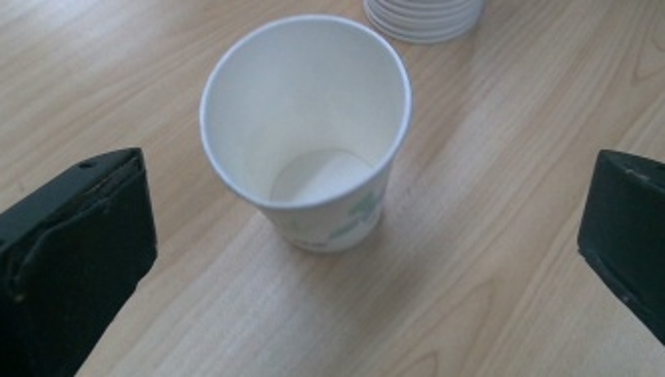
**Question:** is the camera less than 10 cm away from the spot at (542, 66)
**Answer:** no

